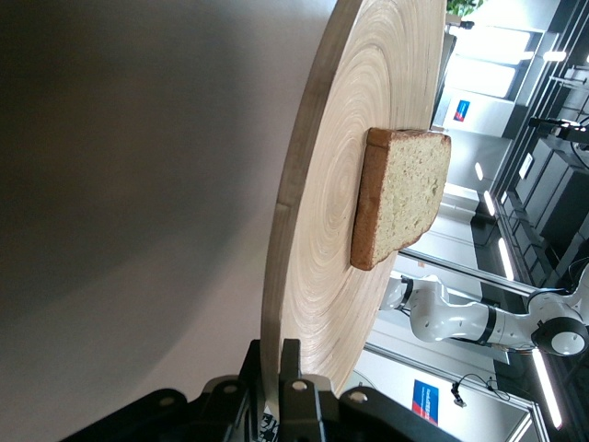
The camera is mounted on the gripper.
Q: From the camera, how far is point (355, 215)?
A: 24 cm
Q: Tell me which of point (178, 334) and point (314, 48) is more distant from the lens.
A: point (314, 48)
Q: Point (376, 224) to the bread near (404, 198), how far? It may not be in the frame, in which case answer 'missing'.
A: 4 cm
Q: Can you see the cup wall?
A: nope
